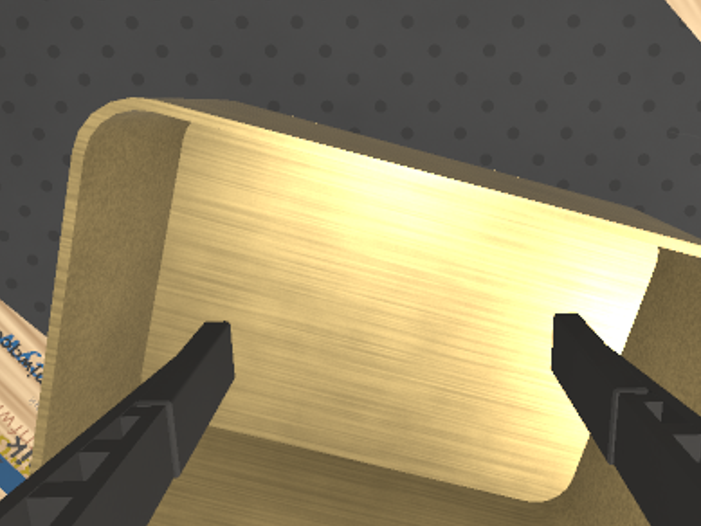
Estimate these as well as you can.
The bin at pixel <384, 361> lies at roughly 218 millimetres from the camera.
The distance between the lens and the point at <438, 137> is 188 millimetres.
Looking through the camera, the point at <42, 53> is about 195 millimetres away.
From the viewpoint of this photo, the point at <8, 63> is 198 millimetres away.
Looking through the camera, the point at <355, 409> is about 227 millimetres away.
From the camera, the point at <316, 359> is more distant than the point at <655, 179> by 37 millimetres.
